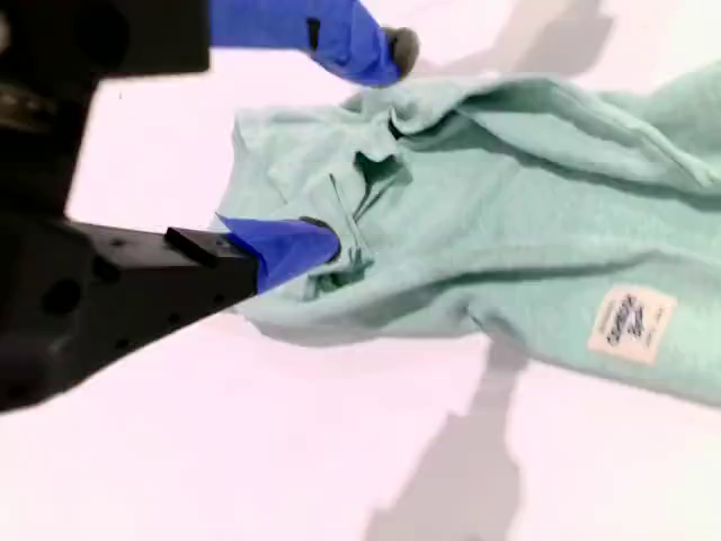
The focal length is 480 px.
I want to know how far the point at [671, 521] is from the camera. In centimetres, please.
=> 14.5 centimetres
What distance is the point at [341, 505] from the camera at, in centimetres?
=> 21.3 centimetres
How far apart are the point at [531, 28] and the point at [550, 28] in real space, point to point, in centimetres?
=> 0.8 centimetres
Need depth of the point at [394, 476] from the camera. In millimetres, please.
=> 202 millimetres
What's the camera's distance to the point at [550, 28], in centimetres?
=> 19.7 centimetres
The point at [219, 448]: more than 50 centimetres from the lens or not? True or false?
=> False
